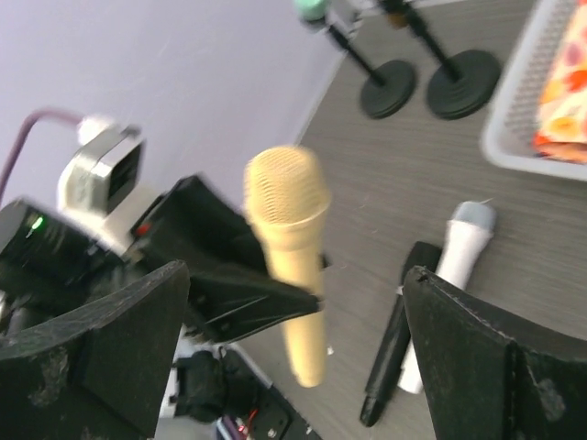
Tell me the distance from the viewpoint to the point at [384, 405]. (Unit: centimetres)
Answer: The camera is 47.6 centimetres from the point at [384, 405].
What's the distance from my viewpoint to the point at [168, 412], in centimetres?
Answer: Roughly 53.2 centimetres.
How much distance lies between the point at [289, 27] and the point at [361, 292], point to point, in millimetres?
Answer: They're about 583 millimetres apart.
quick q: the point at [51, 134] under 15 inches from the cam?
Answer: No
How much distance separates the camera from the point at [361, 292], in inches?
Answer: The camera is 22.6 inches from the point at [361, 292].
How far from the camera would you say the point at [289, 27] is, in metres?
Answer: The camera is 0.834 metres from the point at [289, 27].
